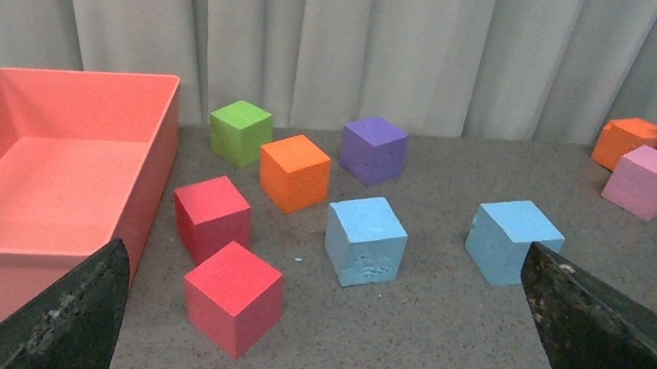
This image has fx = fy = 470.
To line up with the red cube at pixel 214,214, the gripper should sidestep left.
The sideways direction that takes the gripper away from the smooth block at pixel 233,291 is right.
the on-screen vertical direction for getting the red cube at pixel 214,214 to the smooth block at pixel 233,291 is down
